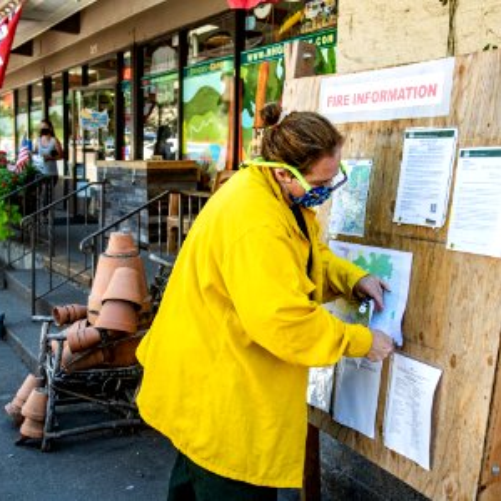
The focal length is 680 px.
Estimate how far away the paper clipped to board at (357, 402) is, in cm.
224.6
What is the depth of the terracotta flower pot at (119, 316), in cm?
408.6
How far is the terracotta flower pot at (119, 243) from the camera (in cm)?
438.3
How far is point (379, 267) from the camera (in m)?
2.17
